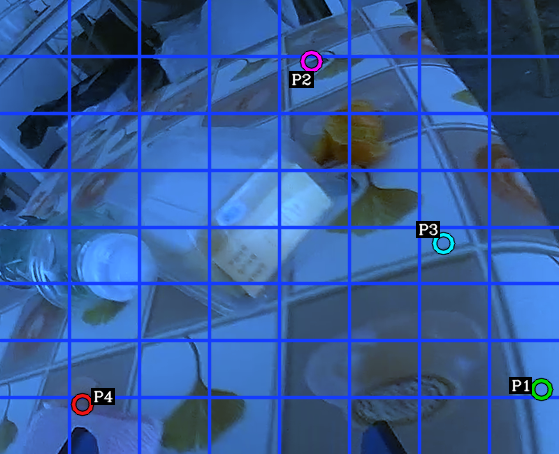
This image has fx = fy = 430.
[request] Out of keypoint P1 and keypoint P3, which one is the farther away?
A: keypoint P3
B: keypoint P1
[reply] A
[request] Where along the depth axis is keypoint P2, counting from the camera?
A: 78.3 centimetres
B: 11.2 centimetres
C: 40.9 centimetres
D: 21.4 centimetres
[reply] C
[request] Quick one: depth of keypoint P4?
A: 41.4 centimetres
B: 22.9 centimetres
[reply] B
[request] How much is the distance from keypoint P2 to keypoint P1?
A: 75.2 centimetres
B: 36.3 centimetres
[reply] B
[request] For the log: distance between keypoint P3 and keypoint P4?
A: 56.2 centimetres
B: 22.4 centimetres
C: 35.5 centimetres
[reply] B
